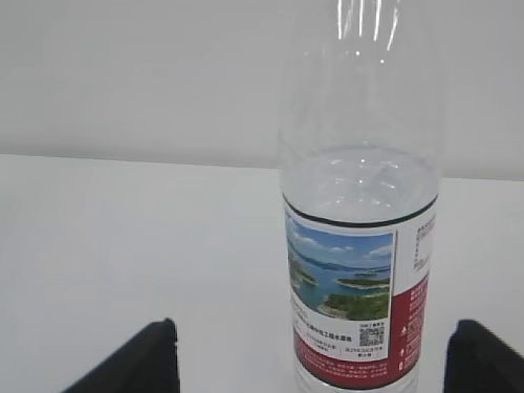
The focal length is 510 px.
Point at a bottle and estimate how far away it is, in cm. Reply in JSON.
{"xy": [361, 114], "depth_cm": 44.4}
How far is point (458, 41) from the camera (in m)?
0.397
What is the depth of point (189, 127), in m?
0.483
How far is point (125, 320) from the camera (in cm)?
32.4
